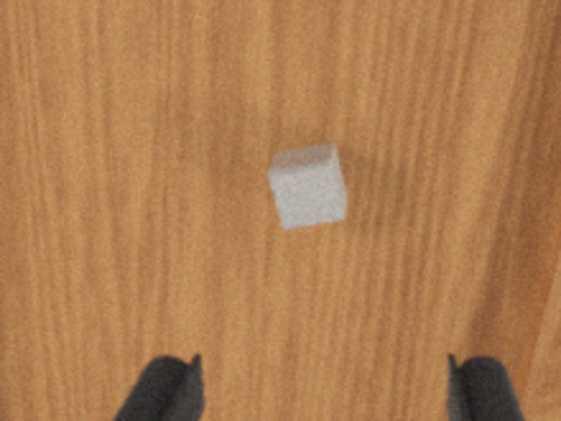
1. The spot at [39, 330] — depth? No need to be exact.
27 centimeters
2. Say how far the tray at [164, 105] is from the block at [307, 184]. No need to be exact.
6 centimeters
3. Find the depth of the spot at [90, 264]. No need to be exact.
26 centimeters
